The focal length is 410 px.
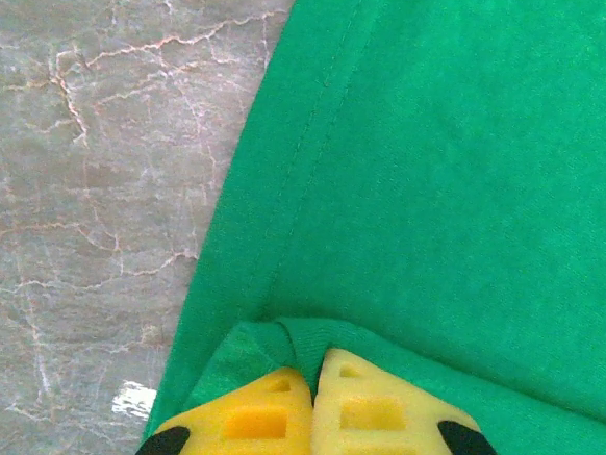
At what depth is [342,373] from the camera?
8.3cm

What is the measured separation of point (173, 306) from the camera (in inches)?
4.18

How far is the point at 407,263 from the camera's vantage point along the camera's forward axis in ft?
0.346

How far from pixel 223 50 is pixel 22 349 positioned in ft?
0.301

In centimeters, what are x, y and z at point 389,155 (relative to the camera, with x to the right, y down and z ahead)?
(2.2, -1.8, 10.2)

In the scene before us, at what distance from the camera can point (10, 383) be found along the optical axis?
0.352 feet

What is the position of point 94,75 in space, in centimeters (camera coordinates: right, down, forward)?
(-5.0, -3.6, 9.8)

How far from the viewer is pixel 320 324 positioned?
10.3cm

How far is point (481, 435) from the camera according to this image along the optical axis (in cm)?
6.0

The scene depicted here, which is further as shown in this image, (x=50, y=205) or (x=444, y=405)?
(x=50, y=205)

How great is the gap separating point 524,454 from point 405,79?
107mm

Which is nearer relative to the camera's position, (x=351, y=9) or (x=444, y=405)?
(x=444, y=405)

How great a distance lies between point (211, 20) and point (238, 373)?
85mm

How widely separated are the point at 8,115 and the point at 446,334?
4.83 inches

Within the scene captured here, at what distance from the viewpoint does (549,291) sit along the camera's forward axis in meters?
0.108

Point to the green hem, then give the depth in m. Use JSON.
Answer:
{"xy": [294, 333], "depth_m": 0.098}

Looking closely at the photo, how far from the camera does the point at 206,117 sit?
0.100 meters

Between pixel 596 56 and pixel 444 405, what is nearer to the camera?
pixel 444 405
